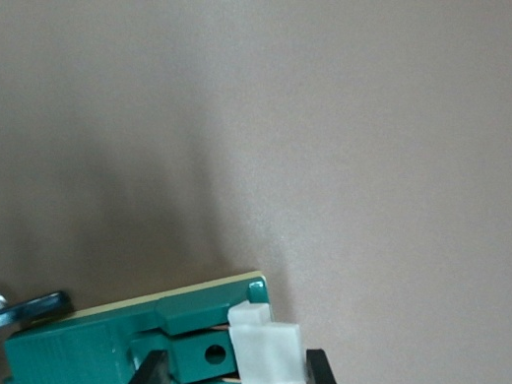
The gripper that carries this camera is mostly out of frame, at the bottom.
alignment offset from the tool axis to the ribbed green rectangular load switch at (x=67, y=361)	left: 7.6 cm and up: 0.3 cm
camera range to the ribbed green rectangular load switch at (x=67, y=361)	17.0 cm
